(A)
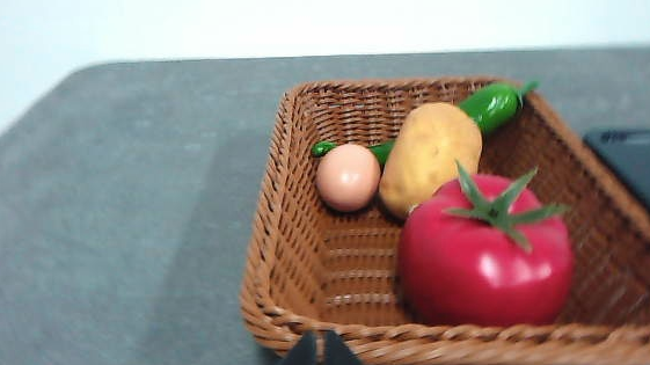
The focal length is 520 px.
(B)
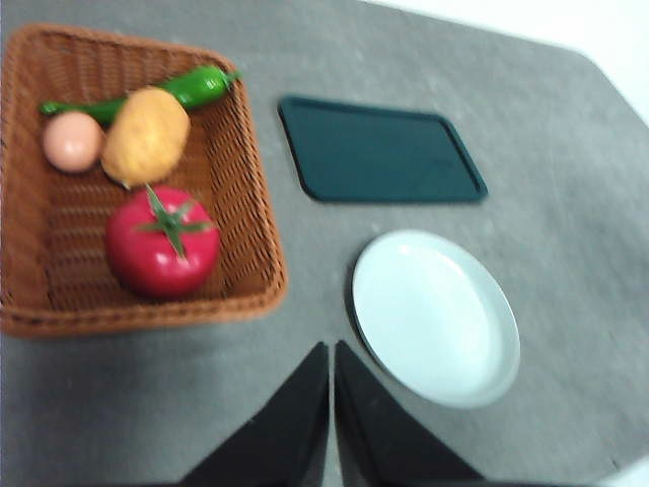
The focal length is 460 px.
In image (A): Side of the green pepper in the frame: right.
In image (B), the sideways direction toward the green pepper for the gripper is left.
